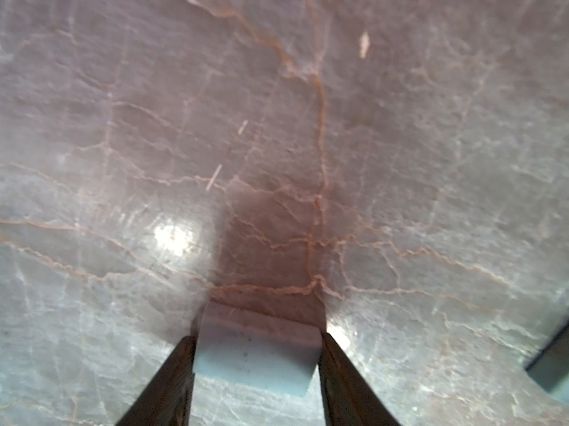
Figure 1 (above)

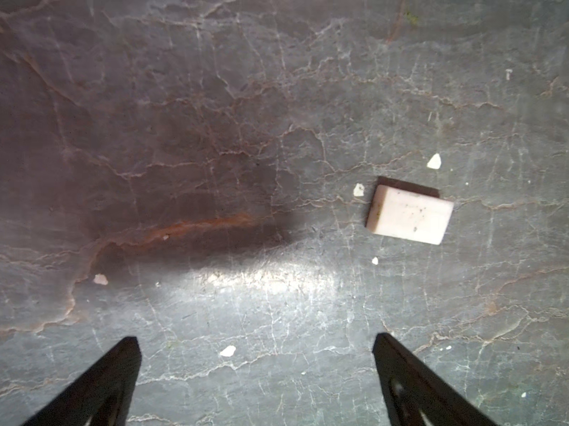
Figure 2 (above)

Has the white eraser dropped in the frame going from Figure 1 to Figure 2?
no
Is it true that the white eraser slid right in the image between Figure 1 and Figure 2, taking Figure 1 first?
yes
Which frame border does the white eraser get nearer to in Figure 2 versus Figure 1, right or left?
right
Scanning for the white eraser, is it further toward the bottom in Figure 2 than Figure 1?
no
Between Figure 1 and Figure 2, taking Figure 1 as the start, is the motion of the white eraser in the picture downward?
no
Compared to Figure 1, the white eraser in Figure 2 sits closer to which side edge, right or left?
right
